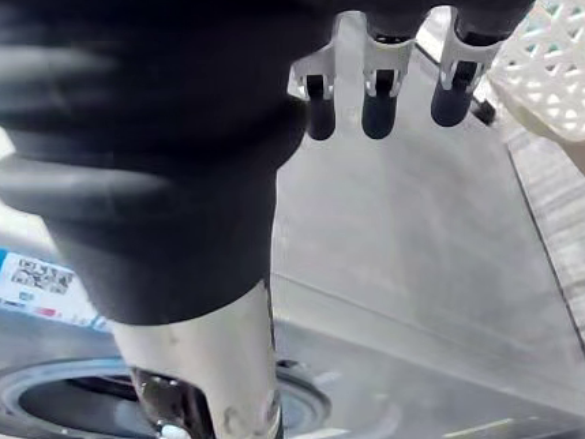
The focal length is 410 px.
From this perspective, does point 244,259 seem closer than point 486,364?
Yes

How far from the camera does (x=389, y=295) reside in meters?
0.348

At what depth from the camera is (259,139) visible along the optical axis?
0.205 ft

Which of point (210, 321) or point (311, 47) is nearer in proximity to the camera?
point (311, 47)

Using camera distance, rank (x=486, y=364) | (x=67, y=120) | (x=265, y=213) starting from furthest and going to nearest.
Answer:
(x=486, y=364), (x=265, y=213), (x=67, y=120)

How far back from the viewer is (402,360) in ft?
1.063

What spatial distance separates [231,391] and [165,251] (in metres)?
0.042

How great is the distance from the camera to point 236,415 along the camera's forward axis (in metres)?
0.098

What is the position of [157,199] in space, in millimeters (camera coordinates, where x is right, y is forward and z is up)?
(-20, 62, 3)

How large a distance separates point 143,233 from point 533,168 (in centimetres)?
78.0

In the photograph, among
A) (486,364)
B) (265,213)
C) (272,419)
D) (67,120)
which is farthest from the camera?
(486,364)

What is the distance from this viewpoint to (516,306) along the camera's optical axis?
0.489m

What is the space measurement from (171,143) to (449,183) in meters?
0.555

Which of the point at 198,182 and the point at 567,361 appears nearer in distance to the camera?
the point at 198,182

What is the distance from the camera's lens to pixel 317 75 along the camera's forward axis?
0.154 m

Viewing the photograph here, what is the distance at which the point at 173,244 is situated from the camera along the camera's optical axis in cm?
6.8

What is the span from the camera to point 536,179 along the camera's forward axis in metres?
0.683

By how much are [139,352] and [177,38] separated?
6.2 cm

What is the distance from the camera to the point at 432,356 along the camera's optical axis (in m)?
0.344

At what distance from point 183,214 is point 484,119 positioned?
0.885 meters

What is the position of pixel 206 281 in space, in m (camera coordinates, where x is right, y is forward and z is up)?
(-0.015, 0.075, -0.011)

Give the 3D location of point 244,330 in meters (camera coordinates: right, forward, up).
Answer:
(-0.010, 0.087, -0.023)
